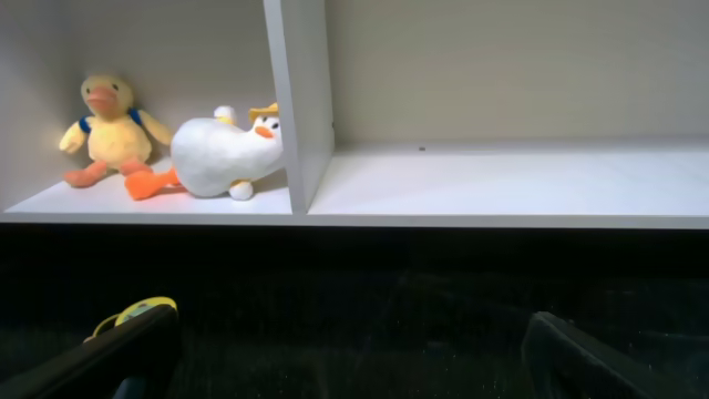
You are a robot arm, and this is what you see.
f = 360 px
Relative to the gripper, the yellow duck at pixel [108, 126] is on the left.
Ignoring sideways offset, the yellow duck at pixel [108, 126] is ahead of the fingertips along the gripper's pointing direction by 13 inches.
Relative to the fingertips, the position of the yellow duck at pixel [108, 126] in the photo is higher.
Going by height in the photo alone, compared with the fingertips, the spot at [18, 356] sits lower.
